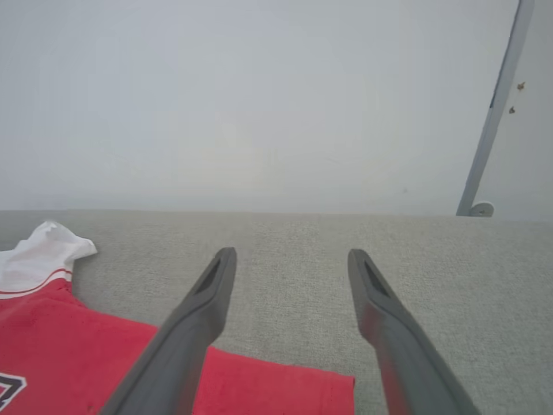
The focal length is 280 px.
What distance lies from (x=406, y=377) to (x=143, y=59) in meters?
0.53

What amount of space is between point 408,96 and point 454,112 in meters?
0.08

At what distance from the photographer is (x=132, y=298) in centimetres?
26.5

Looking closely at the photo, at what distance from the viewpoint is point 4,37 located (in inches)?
17.24

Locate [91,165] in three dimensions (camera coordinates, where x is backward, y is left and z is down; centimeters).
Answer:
(-56.4, 36.2, -8.3)

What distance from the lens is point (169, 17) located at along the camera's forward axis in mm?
404

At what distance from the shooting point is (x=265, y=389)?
17.4 cm

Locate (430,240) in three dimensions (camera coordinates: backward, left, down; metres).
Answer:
(-0.299, -0.166, 0.036)

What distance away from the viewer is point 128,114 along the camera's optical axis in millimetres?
504

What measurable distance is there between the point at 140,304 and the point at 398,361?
0.25 metres

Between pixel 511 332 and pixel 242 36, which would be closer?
pixel 511 332

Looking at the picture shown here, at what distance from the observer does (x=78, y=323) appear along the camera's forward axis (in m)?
0.23

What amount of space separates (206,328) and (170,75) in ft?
1.57

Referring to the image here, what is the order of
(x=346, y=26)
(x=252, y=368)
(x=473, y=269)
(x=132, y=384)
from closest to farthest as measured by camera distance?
(x=132, y=384) → (x=252, y=368) → (x=473, y=269) → (x=346, y=26)

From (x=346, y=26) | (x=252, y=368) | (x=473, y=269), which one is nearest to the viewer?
(x=252, y=368)

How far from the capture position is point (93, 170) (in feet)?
1.87

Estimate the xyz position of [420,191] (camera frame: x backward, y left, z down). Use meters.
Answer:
(-0.503, -0.262, -0.028)

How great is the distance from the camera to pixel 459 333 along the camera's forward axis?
0.676 ft

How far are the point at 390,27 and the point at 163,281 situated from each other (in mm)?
432

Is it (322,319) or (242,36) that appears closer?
(322,319)

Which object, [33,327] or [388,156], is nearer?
[33,327]

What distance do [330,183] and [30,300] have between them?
0.43 meters

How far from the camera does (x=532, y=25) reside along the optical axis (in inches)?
15.70
